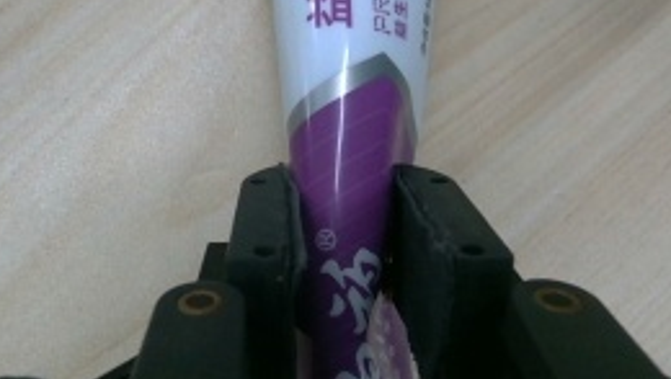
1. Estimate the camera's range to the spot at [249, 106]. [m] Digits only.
0.122
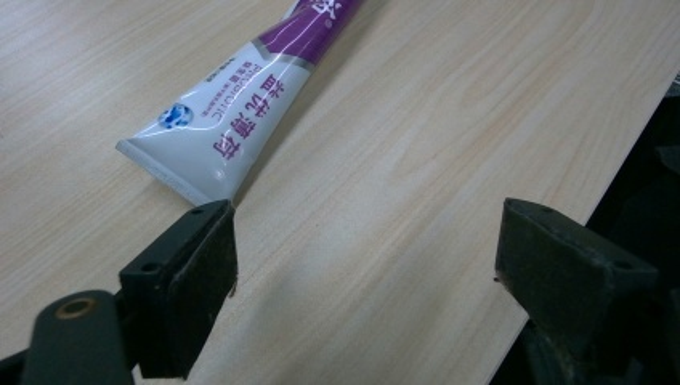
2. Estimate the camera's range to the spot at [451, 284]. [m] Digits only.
0.118
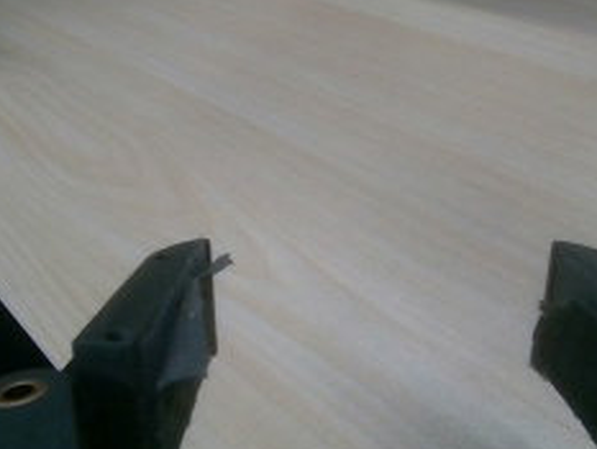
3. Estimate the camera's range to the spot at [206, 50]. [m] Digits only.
0.268
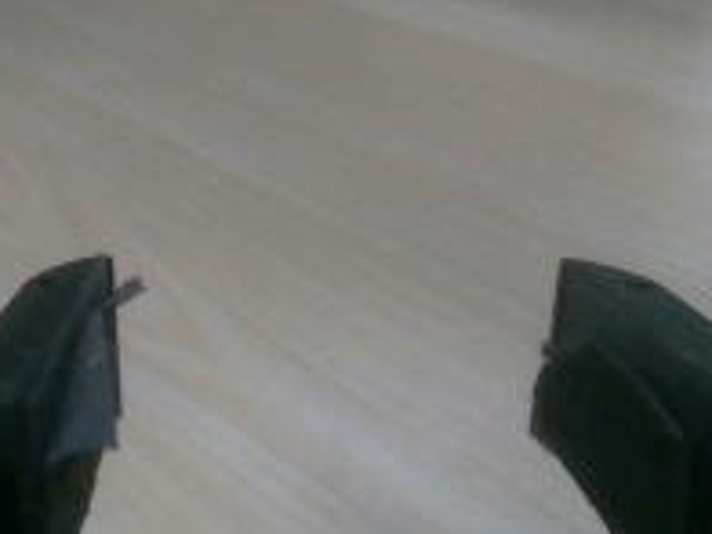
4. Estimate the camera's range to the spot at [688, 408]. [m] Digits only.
0.078
